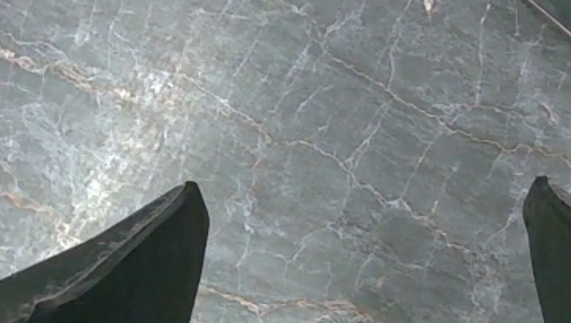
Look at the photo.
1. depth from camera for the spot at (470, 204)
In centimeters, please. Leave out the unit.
22
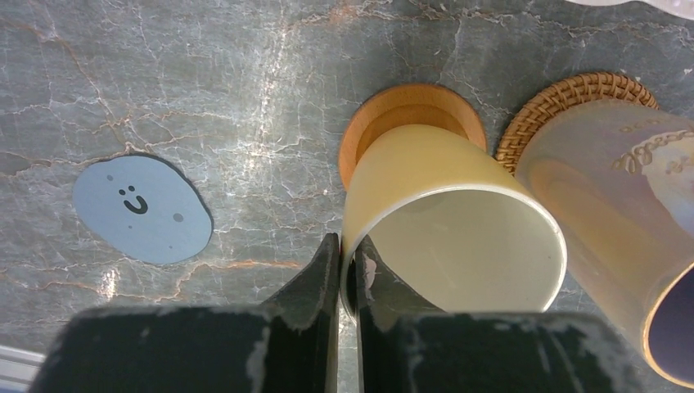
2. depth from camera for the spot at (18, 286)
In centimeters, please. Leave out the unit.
27
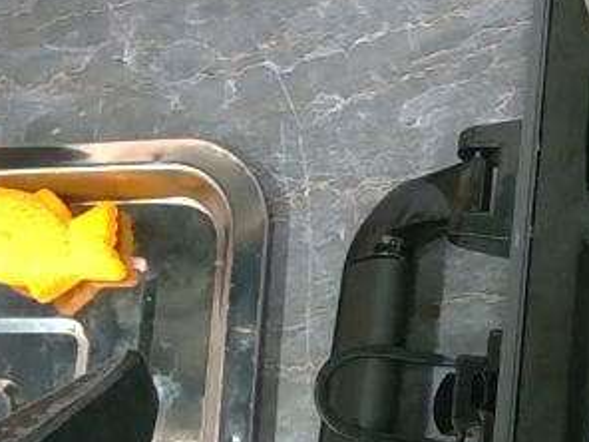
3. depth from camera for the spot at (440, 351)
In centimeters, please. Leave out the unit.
27
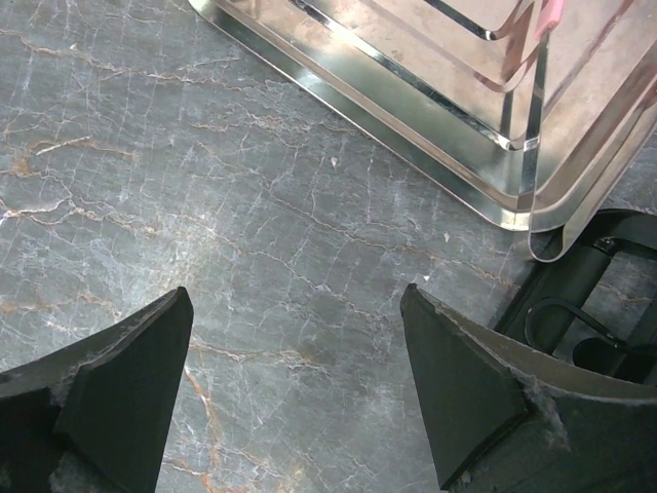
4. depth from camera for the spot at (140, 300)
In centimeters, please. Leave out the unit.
24
